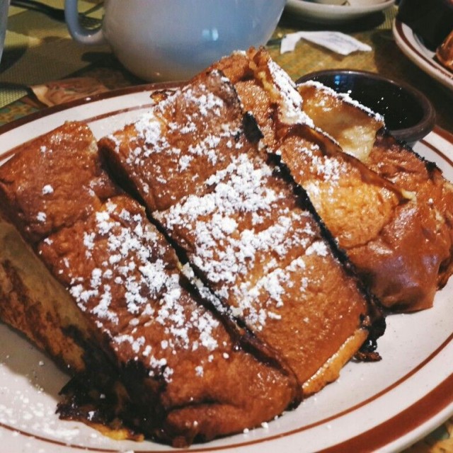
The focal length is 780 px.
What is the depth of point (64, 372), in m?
0.301
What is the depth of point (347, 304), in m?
0.296
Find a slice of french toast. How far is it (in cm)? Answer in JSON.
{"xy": [243, 226], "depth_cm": 29.5}
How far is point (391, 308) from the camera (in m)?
0.320
